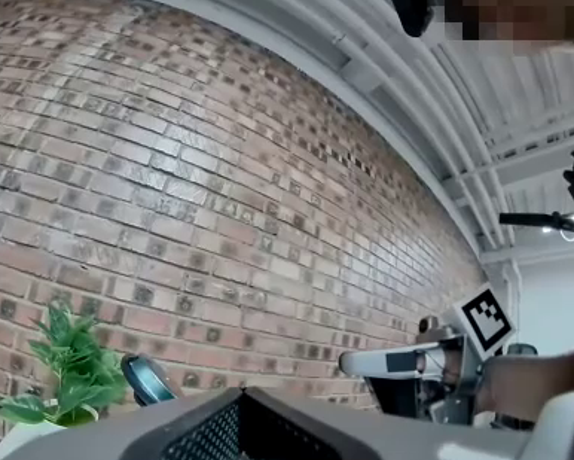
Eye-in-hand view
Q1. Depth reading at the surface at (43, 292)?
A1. 30.2 centimetres

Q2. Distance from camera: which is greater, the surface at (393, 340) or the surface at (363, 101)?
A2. The surface at (363, 101)

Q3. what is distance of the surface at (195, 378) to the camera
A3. 45.4 centimetres

